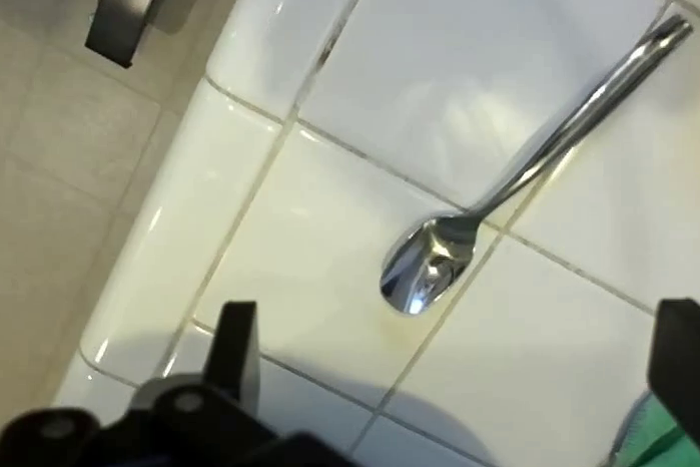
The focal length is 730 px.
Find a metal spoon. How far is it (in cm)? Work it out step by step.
Location: (430, 259)
Edge pixels: (386, 300), (690, 26)
Size in pixels = sqrt((690 - 386)^2 + (300 - 26)^2) = 409 px
Actual size ≈ 16.3 cm
Depth = focal length * actual size / size in pixels = 730 * 16.3 / 409 = 29.1 cm
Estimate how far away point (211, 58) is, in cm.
30.7
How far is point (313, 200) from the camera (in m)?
0.322
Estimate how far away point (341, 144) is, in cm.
31.1
